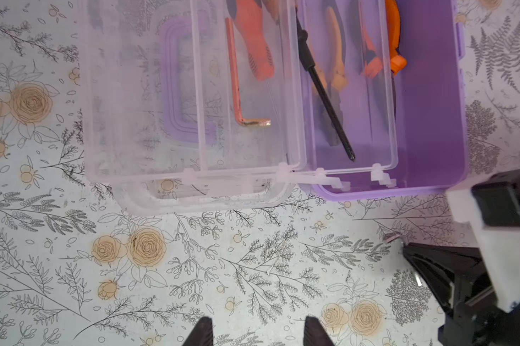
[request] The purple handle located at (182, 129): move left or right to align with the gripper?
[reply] right
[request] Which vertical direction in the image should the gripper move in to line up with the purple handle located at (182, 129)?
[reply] up
